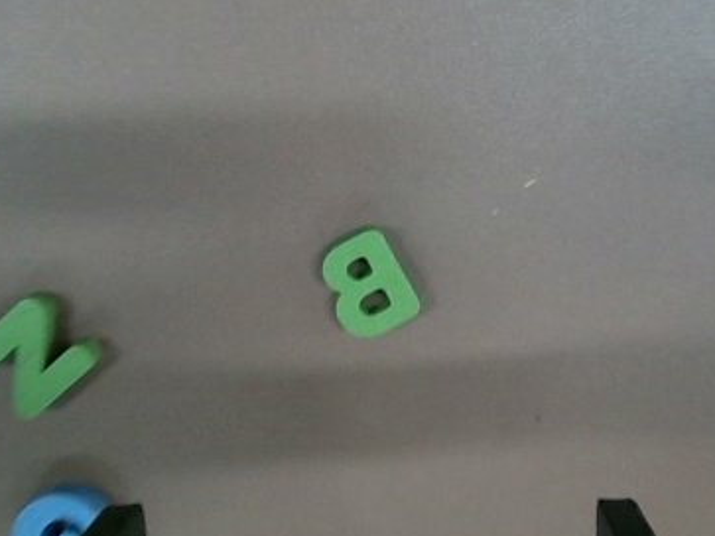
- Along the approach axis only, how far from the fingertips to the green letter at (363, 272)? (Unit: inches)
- 3.3 inches
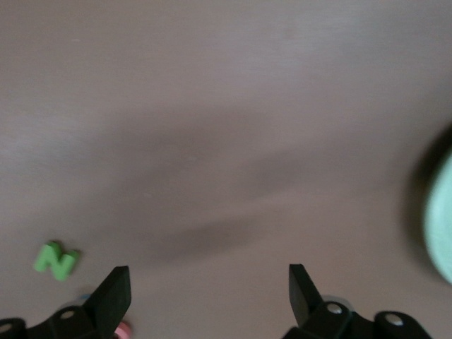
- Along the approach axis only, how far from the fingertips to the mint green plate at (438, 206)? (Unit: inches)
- 3.0 inches
